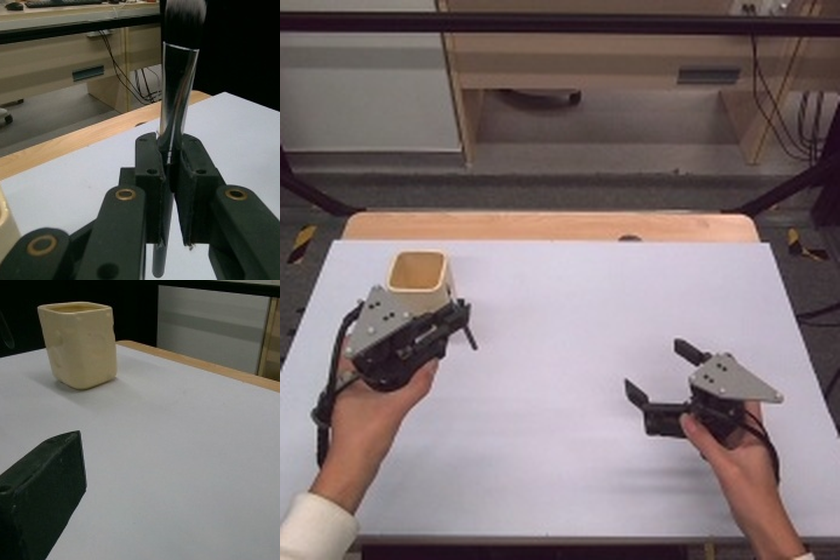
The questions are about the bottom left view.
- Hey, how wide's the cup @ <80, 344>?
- roughly 10.0 centimeters
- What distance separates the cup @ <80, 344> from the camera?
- roughly 35.5 centimeters
